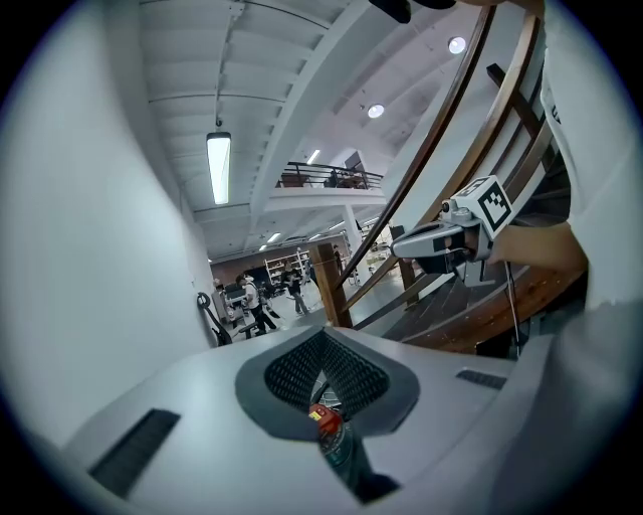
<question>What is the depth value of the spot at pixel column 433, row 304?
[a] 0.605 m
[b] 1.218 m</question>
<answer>[b]</answer>
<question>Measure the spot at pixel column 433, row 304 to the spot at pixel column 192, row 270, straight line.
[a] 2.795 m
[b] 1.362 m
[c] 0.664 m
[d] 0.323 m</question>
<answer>[a]</answer>
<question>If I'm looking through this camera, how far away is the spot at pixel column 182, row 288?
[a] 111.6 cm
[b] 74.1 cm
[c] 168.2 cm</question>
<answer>[a]</answer>
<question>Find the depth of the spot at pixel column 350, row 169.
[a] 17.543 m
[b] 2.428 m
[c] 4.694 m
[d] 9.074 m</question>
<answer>[c]</answer>
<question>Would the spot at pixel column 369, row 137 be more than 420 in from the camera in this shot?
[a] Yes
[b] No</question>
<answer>[b]</answer>
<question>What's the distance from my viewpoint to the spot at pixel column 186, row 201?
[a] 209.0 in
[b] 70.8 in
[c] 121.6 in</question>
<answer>[b]</answer>
